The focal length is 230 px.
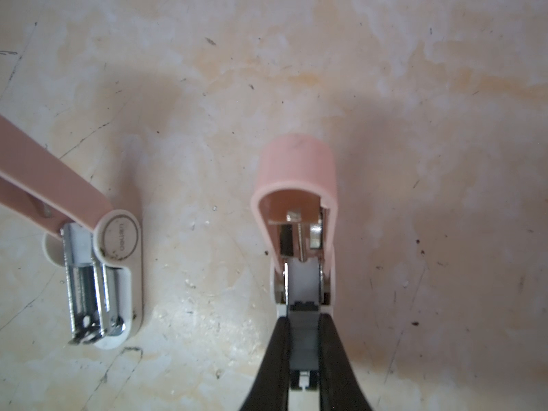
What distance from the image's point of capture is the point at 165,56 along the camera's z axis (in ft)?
0.446

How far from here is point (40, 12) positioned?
152 mm

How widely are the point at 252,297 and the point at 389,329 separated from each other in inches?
2.80

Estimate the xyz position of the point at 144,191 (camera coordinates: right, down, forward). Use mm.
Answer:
(-71, -7, 137)

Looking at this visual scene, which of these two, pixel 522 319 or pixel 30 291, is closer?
pixel 522 319

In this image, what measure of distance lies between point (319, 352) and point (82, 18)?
0.206 m

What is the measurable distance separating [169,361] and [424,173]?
6.40 inches

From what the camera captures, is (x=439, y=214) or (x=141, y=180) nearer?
(x=439, y=214)

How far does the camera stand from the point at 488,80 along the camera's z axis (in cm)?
10.3

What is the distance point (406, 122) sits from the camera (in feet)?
0.361

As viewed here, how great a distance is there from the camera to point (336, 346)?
73mm

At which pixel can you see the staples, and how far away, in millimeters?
[301,345], 91 millimeters

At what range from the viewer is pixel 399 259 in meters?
0.110

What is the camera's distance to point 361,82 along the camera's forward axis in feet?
0.377

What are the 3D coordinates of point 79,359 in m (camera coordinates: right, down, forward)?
(-0.105, 0.079, 0.142)

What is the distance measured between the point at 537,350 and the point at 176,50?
23.6 centimetres

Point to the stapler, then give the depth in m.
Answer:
(296, 167), 0.052 m

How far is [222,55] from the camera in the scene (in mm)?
130
